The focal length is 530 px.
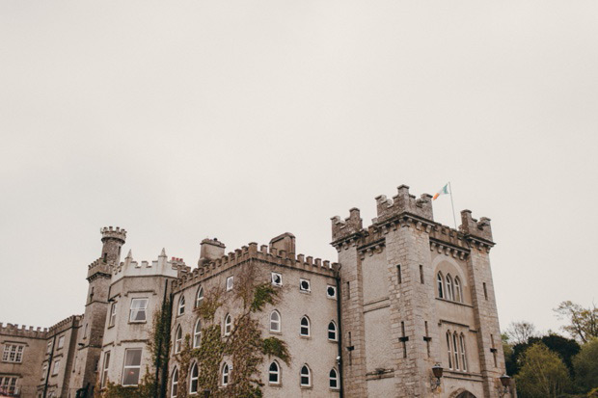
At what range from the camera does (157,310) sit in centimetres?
3909

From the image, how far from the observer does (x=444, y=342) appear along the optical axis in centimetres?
3180

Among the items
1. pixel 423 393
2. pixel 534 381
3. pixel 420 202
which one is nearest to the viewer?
pixel 423 393

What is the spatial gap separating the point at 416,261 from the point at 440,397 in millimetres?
7757

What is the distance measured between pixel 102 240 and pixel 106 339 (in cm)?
1429

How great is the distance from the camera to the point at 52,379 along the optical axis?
54.6 metres

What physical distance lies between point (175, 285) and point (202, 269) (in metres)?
3.95

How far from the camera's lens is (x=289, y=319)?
33.3 meters

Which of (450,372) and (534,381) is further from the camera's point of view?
(534,381)

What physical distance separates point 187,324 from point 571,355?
39.9 m

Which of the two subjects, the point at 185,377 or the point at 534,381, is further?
the point at 534,381

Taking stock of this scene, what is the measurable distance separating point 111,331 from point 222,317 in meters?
11.1

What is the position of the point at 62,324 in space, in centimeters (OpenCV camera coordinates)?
(-2554, 1353, 5716)

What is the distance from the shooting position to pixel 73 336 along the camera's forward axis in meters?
53.9

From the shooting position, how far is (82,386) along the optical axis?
144 ft

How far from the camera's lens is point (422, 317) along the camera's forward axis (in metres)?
30.9

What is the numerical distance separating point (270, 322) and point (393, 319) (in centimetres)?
740

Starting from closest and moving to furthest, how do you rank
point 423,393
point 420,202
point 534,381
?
1. point 423,393
2. point 420,202
3. point 534,381

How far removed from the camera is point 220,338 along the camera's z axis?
109 ft

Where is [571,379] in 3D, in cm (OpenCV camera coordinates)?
(2541, 1682, 4941)

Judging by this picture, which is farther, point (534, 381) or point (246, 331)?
point (534, 381)

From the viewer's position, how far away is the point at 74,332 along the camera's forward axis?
54125mm

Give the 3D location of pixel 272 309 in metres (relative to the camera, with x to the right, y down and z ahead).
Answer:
(-1.64, 6.86, 32.75)
